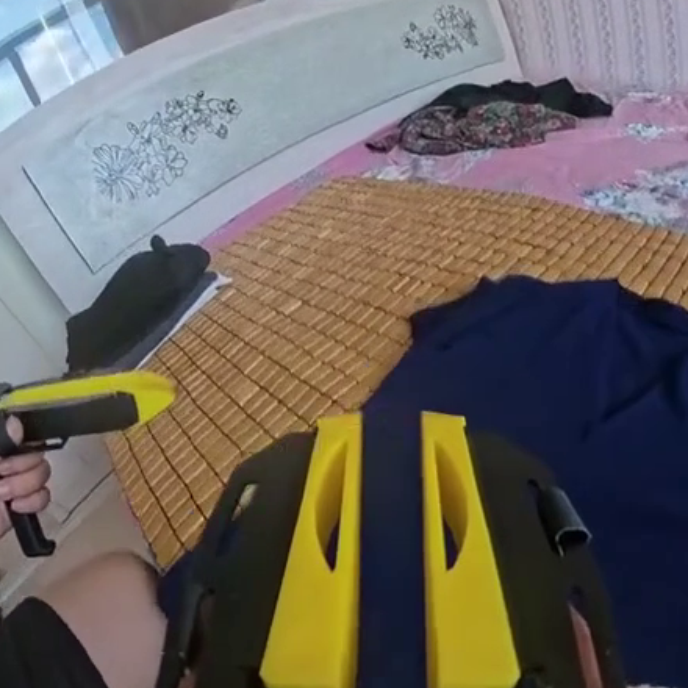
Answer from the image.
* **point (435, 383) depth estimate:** 19.1 in
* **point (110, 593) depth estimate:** 15.5 in
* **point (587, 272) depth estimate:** 22.2 in
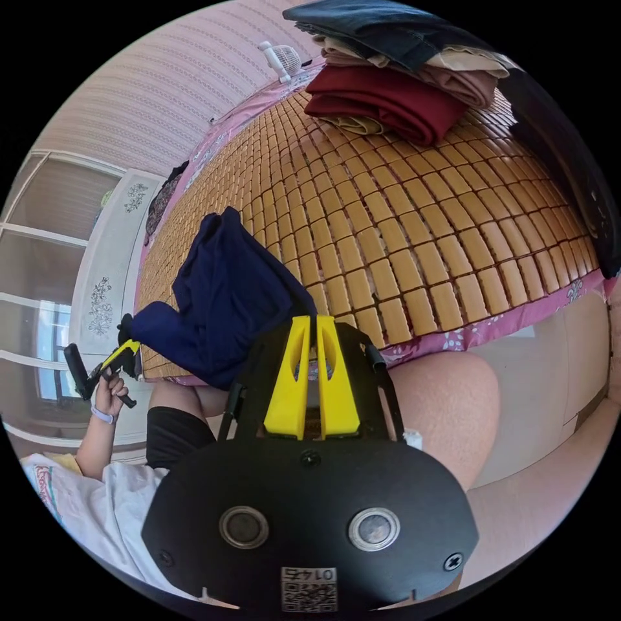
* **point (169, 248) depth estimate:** 22.1 in
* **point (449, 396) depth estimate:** 4.2 in
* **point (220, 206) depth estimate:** 14.2 in
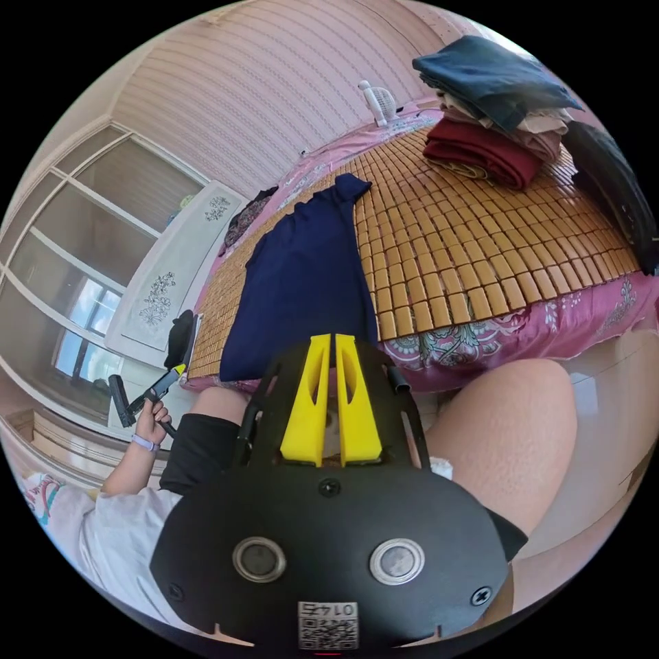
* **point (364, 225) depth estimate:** 14.3 in
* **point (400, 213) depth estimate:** 12.4 in
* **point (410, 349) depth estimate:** 9.8 in
